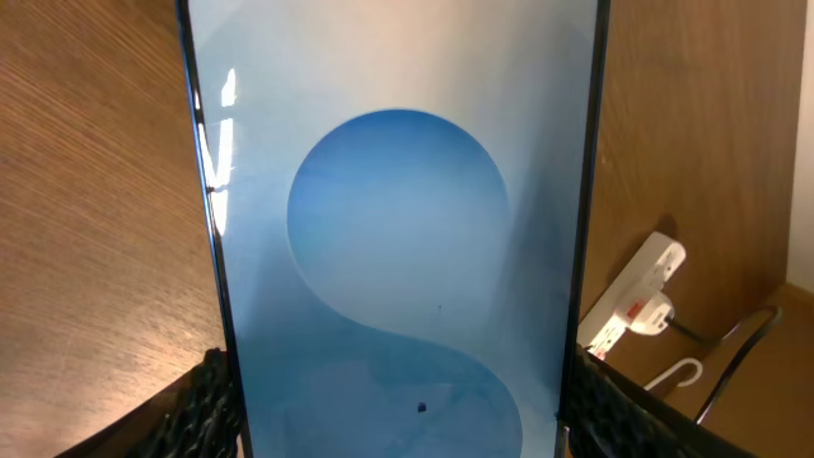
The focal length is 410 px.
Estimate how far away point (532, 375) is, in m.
0.094
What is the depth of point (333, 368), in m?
0.093
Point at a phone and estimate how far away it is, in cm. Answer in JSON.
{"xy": [397, 115], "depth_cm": 7.9}
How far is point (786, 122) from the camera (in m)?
0.485
